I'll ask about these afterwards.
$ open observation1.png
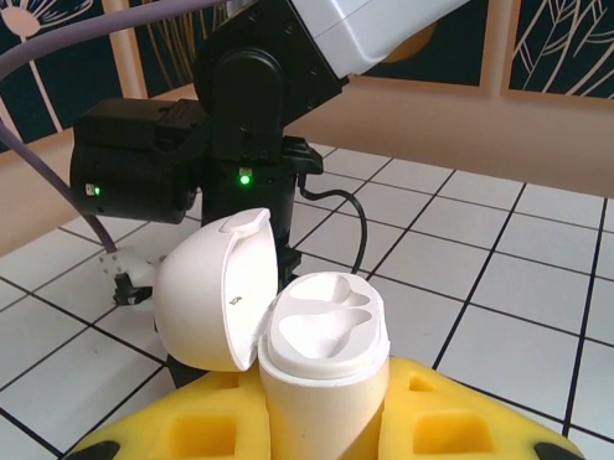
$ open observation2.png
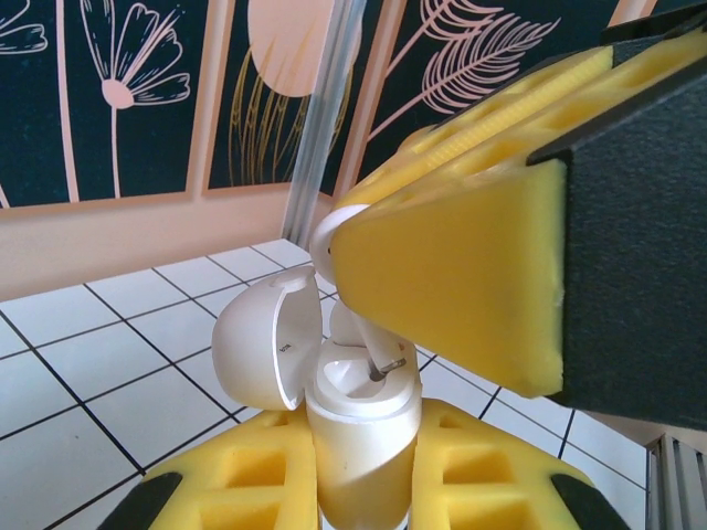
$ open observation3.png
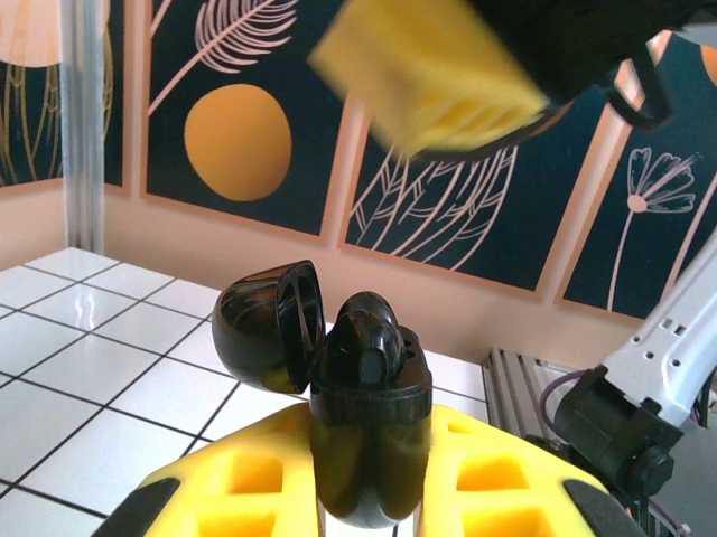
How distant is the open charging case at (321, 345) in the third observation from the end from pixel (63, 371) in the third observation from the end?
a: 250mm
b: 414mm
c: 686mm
b
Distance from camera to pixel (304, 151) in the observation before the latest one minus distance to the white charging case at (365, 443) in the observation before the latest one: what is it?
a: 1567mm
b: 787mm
b
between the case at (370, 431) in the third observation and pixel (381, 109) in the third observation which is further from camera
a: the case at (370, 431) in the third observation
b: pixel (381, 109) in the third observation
b
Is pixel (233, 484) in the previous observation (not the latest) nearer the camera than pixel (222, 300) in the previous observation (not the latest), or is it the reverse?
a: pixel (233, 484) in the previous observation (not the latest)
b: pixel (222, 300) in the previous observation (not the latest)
a
